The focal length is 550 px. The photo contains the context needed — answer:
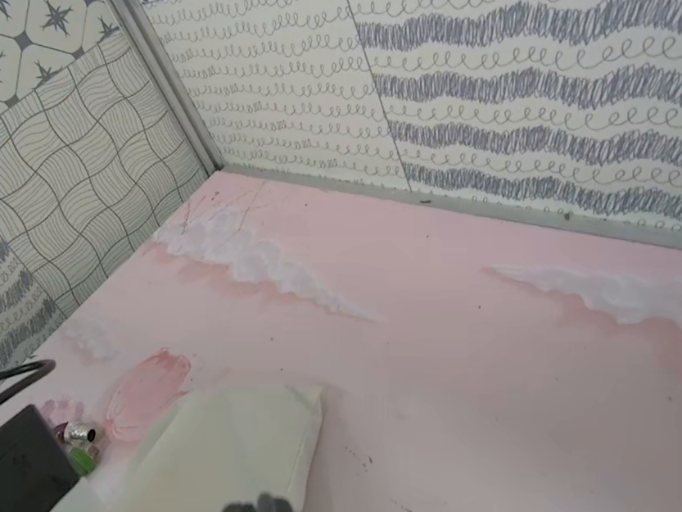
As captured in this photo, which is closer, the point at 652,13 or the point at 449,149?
the point at 652,13

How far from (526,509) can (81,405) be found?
467mm

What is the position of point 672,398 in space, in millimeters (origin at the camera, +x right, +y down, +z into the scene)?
(216, 86, 416)

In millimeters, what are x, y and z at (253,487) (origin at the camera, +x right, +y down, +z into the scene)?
(-70, 164, 428)

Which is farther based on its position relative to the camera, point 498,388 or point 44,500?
point 498,388

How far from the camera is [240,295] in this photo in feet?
2.118

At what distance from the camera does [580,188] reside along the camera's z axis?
0.551 m

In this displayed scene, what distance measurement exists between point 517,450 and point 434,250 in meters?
0.216

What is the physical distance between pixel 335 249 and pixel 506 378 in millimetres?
244

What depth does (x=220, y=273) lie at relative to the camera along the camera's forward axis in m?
0.690

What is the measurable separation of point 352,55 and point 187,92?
365 millimetres

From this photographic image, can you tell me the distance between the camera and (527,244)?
0.552m

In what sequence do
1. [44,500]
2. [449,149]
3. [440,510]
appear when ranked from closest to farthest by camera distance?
[44,500], [440,510], [449,149]

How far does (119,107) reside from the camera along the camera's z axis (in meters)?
0.798

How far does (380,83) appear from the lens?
0.601 m

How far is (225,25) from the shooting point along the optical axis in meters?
0.683

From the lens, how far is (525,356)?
18.52 inches

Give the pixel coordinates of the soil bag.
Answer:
(236, 445)
